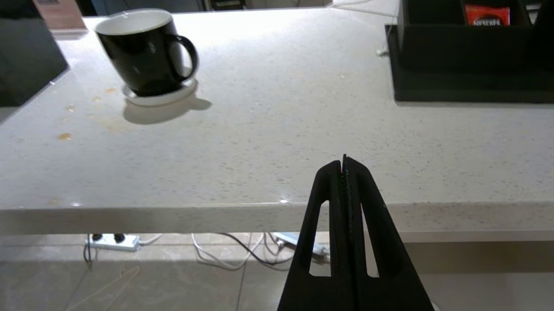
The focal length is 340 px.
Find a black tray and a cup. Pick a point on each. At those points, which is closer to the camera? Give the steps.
Black tray: at (532, 85), depth ~ 44.1 cm
Cup: at (137, 33), depth ~ 37.8 cm
Compare the depths: 37.8 < 44.1
Closer: cup
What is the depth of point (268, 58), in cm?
54.0
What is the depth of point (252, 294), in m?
1.172
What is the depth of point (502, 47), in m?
0.449
